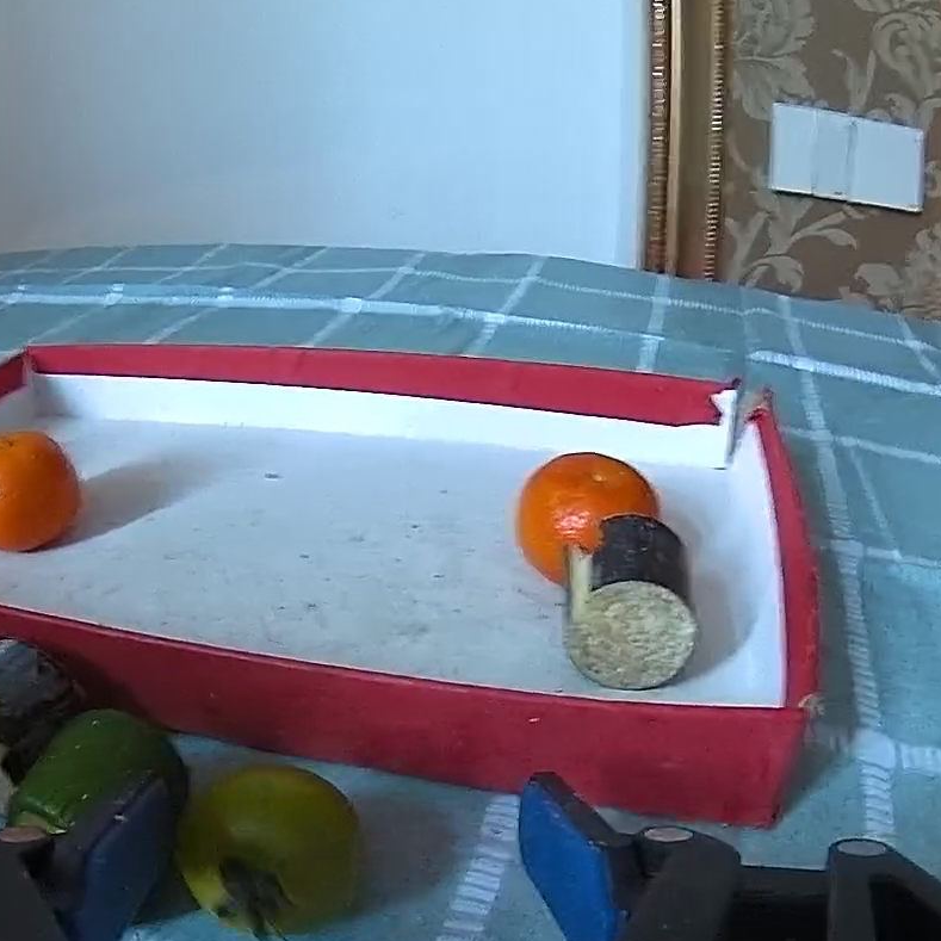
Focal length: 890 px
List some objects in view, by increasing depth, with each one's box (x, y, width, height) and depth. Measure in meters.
1. green round fruit: [175, 764, 185, 175]; 0.155 m
2. green round fruit: [6, 710, 182, 122]; 0.173 m
3. sugarcane piece: [564, 515, 134, 176]; 0.212 m
4. orange fruit: [515, 452, 145, 132]; 0.249 m
5. white wall switch: [769, 103, 49, 90]; 0.705 m
6. white wall switch: [812, 109, 44, 90]; 0.706 m
7. white wall switch: [846, 119, 78, 93]; 0.708 m

